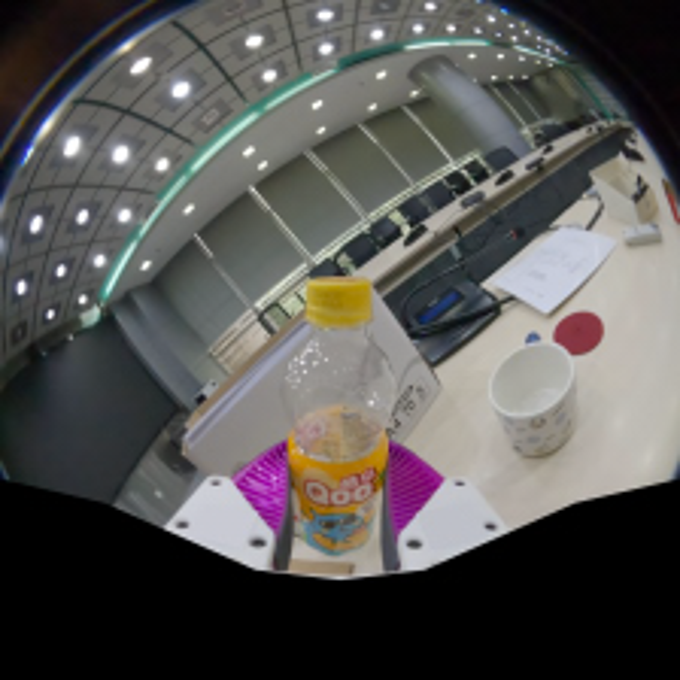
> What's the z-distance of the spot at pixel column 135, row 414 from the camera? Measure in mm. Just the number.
2865
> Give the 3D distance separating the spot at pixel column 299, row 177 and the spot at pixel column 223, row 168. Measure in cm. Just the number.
185.0
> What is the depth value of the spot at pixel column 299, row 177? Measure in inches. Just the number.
174.2
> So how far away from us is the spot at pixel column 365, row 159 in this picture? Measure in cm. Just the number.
452.1
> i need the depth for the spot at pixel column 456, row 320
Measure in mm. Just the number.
459
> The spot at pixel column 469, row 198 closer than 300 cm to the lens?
yes
